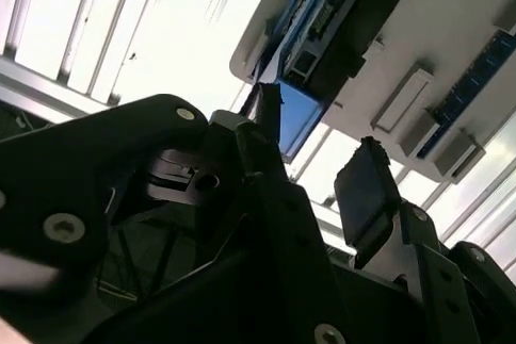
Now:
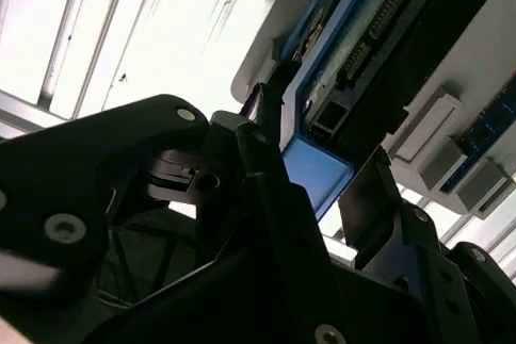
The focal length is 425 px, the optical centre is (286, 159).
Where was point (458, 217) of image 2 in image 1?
[436, 186]
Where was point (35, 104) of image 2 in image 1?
[55, 80]
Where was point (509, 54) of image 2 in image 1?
[475, 34]
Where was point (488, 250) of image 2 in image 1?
[465, 218]
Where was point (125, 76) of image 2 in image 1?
[134, 54]
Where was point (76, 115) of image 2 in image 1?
[90, 90]
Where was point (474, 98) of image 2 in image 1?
[446, 74]
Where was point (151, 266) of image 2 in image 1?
[153, 257]
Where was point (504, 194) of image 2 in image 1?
[474, 160]
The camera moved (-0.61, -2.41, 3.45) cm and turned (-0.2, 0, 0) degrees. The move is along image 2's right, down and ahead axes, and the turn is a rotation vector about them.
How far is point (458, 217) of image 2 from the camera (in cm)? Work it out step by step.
In image 1: (436, 186)
Lens distortion: small
Corrected for the turn = (436, 186) rotated by (0.2, 0, 0) degrees = (436, 185)
Parallax in y = 185 - 217 = -32 px
Pixels from centre = 185 - 159 = 26 px
Depth = (focal length × move down - pixels from centre × move ahead) / parallax = (425 × (-2.41) - 26 × 3.45) / (-32) = (-1024.25 - 89.7) / (-32) = -1113.95 / (-32) = 34.8 cm
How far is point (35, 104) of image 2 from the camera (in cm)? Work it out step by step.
In image 1: (55, 80)
Lens distortion: small
Corrected for the turn = (55, 80) rotated by (0.2, 0, 0) degrees = (55, 78)
Parallax in y = 78 - 104 = -26 px
Pixels from centre = 78 - 159 = -81 px
Depth = (focal length × move down - pixels from centre × move ahead) / parallax = (425 × (-2.41) - (-81) × 3.45) / (-26) = (-1024.25 - (-279.45)) / (-26) = -744.8 / (-26) = 28.6 cm
